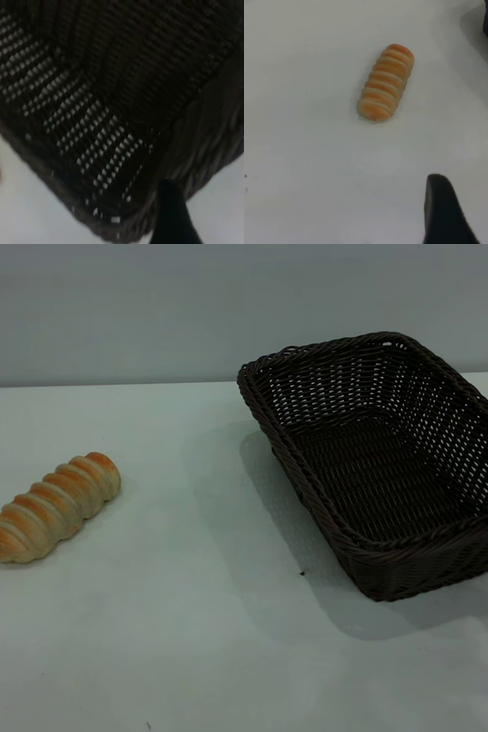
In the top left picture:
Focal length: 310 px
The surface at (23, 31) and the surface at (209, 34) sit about 7.1 inches from each other.
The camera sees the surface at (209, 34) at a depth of 9.0 inches.
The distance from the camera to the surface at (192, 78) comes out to 9.7 inches.
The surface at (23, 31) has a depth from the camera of 12.1 inches.
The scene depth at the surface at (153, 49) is 10.1 inches.
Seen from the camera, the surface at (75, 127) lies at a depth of 10.3 inches.
